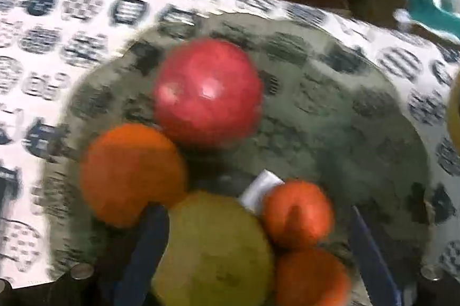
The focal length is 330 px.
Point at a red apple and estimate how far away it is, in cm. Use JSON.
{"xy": [209, 91], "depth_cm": 18.7}
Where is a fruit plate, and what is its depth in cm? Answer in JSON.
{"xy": [335, 126], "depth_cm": 25.5}
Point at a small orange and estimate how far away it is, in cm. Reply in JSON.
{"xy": [132, 167], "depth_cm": 17.2}
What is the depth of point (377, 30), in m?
0.298
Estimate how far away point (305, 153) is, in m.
0.247
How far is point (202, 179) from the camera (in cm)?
23.1
